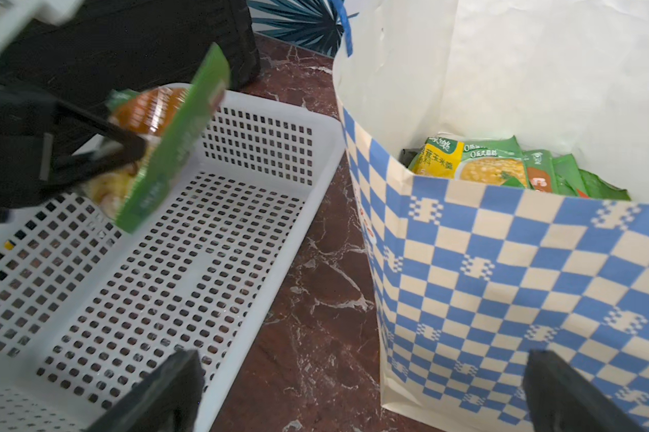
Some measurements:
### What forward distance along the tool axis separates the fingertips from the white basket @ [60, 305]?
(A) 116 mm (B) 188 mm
B

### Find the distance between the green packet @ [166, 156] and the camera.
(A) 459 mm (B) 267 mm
B

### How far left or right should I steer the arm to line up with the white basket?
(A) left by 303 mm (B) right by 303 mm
A

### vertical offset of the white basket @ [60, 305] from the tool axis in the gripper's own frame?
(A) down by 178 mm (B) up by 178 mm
A

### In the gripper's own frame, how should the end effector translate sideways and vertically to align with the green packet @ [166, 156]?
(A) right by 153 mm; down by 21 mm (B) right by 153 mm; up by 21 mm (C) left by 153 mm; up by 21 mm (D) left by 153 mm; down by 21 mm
D

